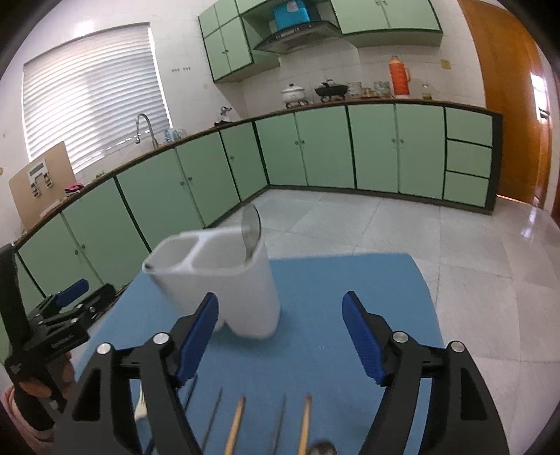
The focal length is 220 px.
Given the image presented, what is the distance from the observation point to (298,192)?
2017mm

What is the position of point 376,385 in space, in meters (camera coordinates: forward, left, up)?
(0.170, -0.102, -0.156)

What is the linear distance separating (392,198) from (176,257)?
1.681 meters

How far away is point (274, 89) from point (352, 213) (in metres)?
1.762

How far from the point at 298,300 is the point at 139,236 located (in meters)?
1.373

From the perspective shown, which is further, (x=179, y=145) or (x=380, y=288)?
(x=179, y=145)

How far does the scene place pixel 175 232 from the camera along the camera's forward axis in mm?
1469

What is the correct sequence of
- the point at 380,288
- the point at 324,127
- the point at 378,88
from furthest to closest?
the point at 324,127 > the point at 378,88 > the point at 380,288

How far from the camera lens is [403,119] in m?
1.135

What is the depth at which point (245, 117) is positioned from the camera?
243.7 cm

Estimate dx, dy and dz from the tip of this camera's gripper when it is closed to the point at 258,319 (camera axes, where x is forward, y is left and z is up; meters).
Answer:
(0.101, 0.025, -0.055)

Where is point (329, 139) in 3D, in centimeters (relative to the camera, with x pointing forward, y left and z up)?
(157.7, -39.7, 79.3)

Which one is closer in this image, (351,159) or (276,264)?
(276,264)

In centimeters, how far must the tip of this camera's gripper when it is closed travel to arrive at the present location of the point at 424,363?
9.0

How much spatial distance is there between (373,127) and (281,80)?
1.350 metres

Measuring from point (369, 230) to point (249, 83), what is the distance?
2323 millimetres

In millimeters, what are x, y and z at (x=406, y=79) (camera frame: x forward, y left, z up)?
(997, -889, 1116)

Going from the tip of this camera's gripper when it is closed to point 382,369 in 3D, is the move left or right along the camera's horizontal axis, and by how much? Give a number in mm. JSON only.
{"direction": "right", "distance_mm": 35}

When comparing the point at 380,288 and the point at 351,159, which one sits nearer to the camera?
the point at 380,288

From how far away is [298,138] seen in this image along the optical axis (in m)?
1.736

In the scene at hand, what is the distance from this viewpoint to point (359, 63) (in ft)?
4.641

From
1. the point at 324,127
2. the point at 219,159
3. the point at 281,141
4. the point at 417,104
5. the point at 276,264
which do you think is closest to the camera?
the point at 276,264

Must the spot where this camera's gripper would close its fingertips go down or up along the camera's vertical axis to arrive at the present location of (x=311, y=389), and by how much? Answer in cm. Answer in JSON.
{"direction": "down", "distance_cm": 12.5}

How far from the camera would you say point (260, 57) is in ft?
5.242

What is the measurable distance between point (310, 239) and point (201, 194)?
36.05 inches

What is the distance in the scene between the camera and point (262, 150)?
6.683 feet

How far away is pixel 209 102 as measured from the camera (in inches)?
78.07
